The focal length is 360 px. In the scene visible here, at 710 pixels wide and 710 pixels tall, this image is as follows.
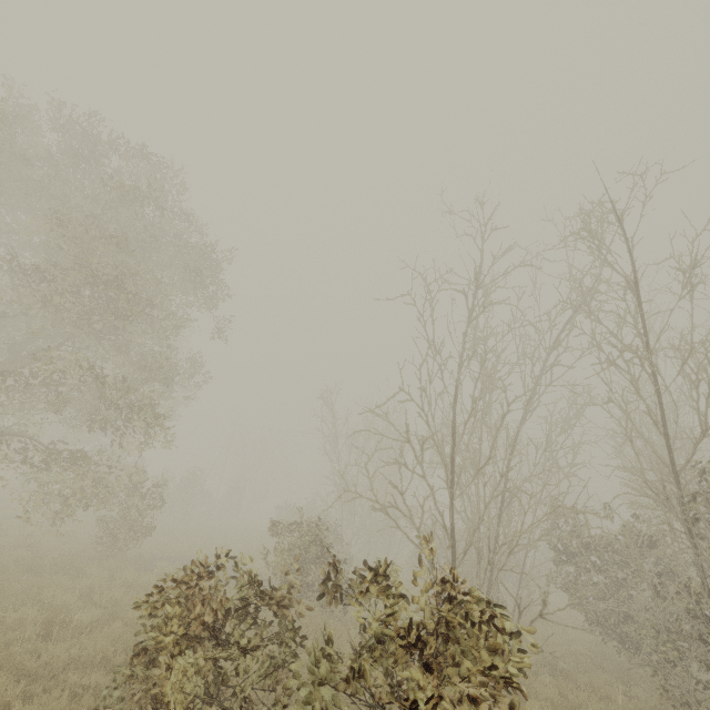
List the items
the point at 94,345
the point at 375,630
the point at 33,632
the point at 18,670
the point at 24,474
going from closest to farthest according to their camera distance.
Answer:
the point at 375,630 < the point at 18,670 < the point at 33,632 < the point at 24,474 < the point at 94,345

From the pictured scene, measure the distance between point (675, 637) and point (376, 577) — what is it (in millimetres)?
8546

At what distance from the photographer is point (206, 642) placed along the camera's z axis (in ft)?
12.5

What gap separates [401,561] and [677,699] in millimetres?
19254

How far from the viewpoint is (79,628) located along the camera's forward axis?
277 inches

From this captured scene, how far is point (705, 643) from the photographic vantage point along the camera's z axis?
22.0 ft

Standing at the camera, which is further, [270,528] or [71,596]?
[270,528]

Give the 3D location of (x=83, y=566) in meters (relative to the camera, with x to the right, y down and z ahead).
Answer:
(-7.48, 5.83, 9.79)

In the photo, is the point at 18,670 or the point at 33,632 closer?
the point at 18,670

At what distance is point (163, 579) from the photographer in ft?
12.6

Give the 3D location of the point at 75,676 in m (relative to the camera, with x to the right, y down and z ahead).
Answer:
(-4.12, 4.74, 5.24)

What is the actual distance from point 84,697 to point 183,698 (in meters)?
2.55

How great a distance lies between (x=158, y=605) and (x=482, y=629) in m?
3.32

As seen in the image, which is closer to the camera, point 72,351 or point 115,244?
point 115,244

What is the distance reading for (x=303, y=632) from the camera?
8.23 metres

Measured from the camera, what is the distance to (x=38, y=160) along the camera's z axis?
1155cm

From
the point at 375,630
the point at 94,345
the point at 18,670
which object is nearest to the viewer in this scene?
the point at 375,630

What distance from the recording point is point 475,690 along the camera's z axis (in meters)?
2.78

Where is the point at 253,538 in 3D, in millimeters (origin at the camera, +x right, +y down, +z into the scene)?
(-6871, 12429, 24031)

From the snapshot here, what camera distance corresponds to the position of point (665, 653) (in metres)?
7.11

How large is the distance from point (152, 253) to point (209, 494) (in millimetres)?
25897

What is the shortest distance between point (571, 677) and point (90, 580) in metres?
11.7

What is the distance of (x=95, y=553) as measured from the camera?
12633 millimetres
